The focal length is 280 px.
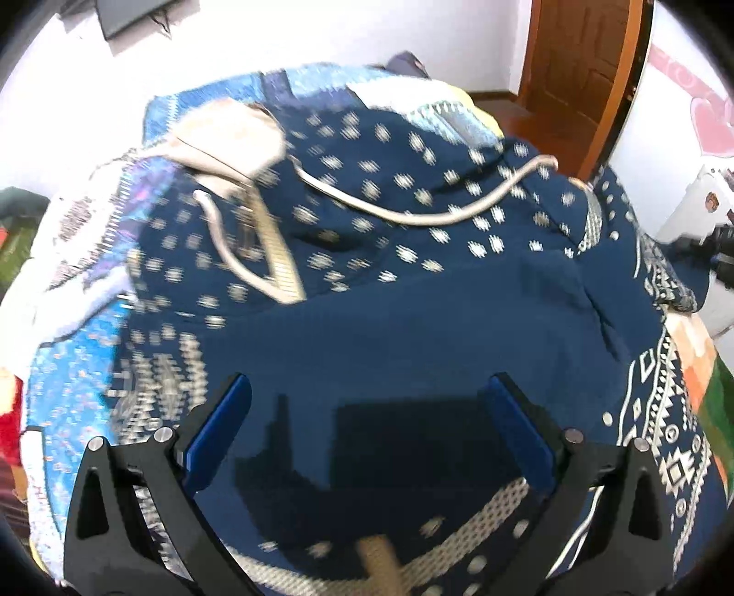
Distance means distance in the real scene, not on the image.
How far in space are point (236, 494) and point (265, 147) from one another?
0.789 ft

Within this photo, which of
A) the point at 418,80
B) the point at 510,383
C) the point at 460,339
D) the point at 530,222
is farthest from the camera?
the point at 418,80

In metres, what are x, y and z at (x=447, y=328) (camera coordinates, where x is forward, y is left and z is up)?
(0.147, -0.043, -0.017)

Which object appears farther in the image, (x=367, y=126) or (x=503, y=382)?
(x=367, y=126)

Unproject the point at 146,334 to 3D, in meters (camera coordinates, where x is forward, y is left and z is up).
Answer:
(0.175, 0.179, -0.031)

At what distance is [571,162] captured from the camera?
1.15 meters

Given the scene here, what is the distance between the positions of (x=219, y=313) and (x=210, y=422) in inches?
4.43

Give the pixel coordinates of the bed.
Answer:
(74, 367)

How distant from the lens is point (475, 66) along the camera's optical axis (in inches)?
50.10

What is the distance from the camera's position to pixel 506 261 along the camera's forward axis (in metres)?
0.17

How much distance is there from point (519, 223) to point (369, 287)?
0.386 ft

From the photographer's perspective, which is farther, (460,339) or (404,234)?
(404,234)

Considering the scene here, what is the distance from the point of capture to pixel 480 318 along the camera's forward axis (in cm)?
14.7

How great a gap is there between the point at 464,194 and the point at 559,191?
0.264 ft

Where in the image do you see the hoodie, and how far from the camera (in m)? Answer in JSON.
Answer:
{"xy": [413, 321], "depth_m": 0.151}

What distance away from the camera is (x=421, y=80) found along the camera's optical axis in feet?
1.11

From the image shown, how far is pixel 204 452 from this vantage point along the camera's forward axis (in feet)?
0.21

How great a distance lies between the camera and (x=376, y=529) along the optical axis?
101 mm

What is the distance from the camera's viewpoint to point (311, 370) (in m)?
0.15
